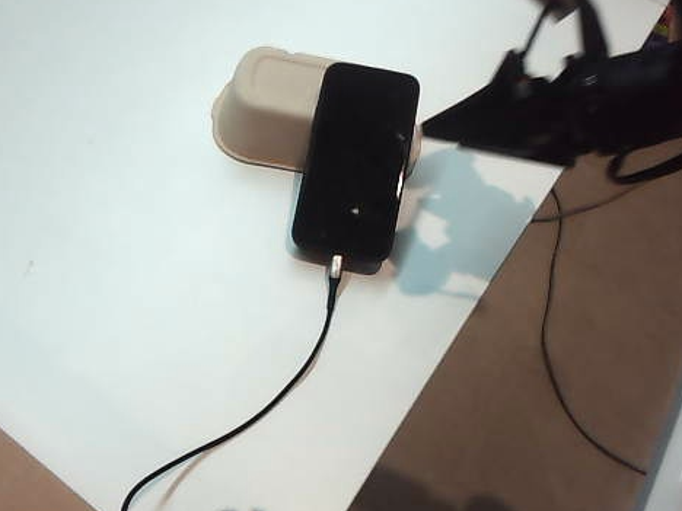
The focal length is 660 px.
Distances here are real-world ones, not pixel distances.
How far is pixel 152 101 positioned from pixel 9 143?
0.425 ft

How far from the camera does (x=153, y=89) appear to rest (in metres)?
0.618

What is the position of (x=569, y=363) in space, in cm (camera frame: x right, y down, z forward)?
(49.0, 23.3, 145.2)

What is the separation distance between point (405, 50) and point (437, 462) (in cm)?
84.9

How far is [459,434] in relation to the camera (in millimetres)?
1319

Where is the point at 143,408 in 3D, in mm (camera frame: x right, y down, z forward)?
(-137, 106, 451)

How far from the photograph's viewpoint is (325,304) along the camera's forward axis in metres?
0.521

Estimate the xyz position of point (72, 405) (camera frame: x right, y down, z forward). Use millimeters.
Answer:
(-184, 103, 443)

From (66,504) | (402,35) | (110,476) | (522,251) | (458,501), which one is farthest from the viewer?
(522,251)

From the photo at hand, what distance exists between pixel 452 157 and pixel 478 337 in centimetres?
88.4

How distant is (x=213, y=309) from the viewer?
50.3cm

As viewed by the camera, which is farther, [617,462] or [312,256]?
[617,462]

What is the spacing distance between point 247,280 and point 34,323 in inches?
6.29

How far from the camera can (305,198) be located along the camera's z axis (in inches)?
20.99

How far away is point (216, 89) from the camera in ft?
2.070

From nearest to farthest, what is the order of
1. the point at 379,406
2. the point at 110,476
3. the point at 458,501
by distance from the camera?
1. the point at 110,476
2. the point at 379,406
3. the point at 458,501

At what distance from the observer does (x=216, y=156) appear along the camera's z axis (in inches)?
23.08

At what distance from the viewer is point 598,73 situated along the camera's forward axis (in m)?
0.411

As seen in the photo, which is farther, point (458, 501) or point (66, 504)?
point (458, 501)

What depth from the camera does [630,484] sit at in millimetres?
1322

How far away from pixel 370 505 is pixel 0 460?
95.9 centimetres

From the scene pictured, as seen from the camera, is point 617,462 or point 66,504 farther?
point 617,462

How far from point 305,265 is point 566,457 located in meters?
1.001
